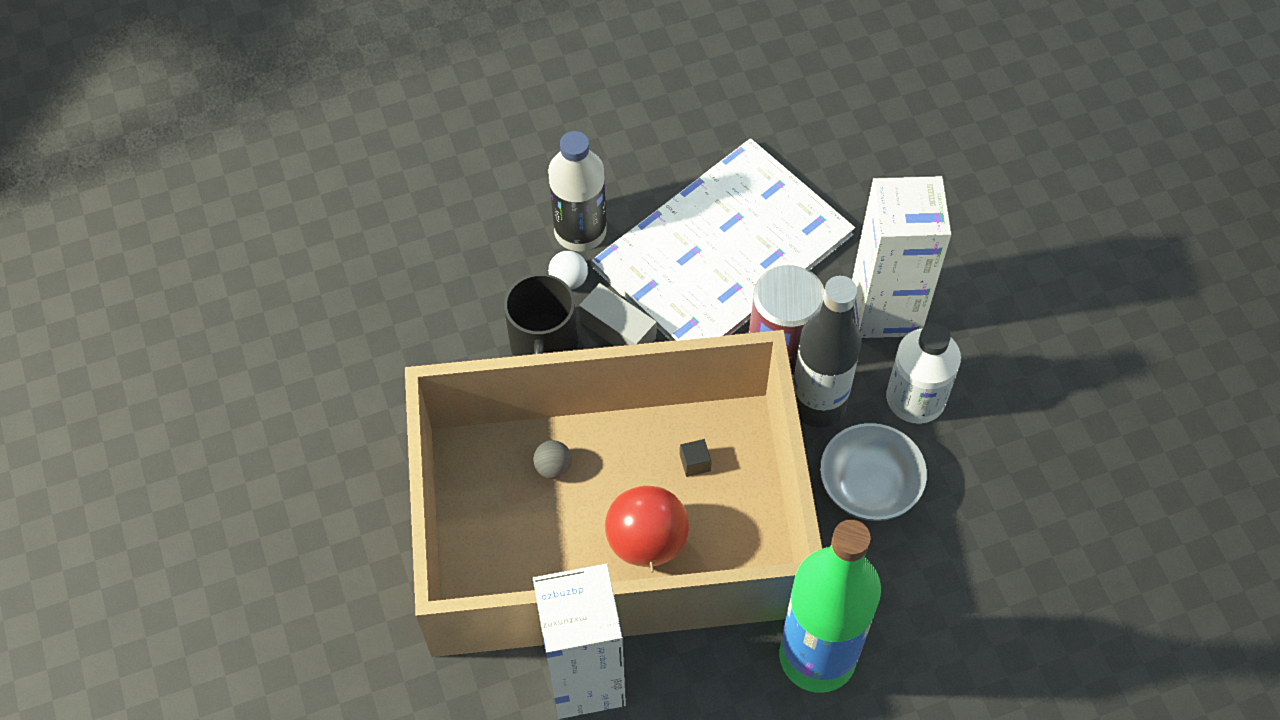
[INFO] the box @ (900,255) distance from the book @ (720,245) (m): 0.25
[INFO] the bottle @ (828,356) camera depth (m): 1.56
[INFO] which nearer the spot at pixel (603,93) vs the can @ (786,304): can @ (786,304)
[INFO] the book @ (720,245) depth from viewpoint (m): 1.78
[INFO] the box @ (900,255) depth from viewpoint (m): 1.59
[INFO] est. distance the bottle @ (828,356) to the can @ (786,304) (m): 0.10
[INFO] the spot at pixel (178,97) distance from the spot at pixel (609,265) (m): 0.57
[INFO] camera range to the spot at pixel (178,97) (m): 1.90
